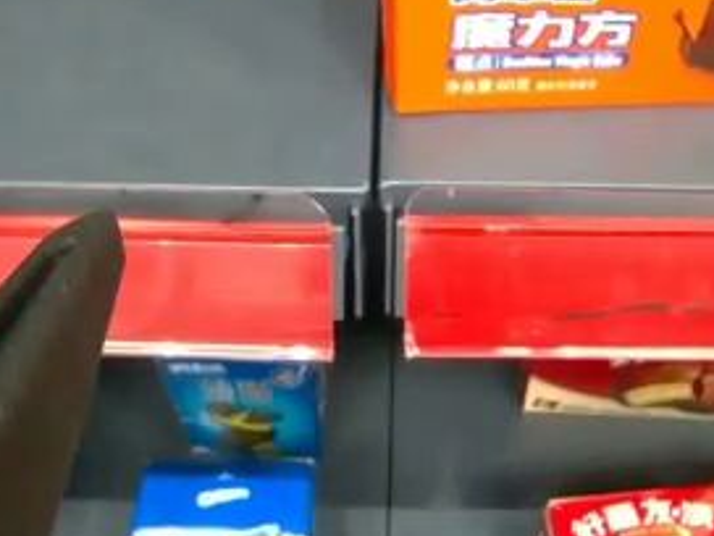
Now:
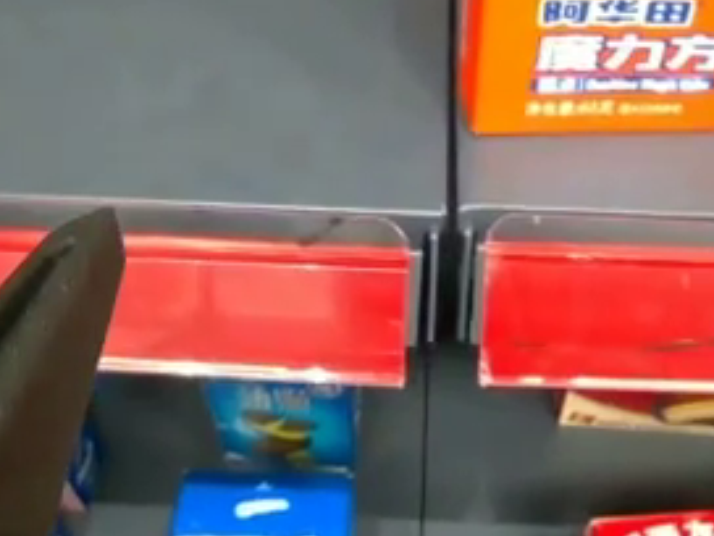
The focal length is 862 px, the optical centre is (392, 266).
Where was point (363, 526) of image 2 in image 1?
[328, 515]
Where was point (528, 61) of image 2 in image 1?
[444, 40]
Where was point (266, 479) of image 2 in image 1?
[228, 469]
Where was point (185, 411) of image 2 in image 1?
[149, 405]
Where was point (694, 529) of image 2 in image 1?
[650, 507]
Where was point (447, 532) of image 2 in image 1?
[414, 518]
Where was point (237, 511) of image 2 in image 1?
[198, 500]
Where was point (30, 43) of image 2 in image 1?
out of view
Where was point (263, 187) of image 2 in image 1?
[189, 168]
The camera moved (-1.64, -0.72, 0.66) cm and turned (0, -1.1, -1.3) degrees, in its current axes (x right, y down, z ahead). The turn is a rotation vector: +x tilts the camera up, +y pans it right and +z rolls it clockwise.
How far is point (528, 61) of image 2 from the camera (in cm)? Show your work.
Same point in image 1: (444, 40)
Lens distortion: small
Corrected for the turn = (444, 40) rotated by (0, 1.1, 1.3) degrees = (466, 41)
Disparity in x = 466 - 528 = -62 px
Pixels from centre = 466 - 392 = 74 px
Depth = (focal length * move right - pixels from centre * move ahead) / disparity = (862 * (-1.64) - 74 * 0.66) / (-62) = (-1413.68 - 48.84) / (-62) = -1462.52 / (-62) = 23.6 cm
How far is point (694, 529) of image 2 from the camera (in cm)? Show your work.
Same point in image 1: (650, 507)
Lens distortion: small
Corrected for the turn = (650, 507) rotated by (0, 1.1, 1.3) degrees = (663, 514)
Disparity in x = 663 - 694 = -31 px
Pixels from centre = 663 - 392 = 271 px
Depth = (focal length * move right - pixels from centre * move ahead) / disparity = (862 * (-1.64) - 271 * 0.66) / (-31) = (-1413.68 - 178.86) / (-31) = -1592.54 / (-31) = 51.4 cm
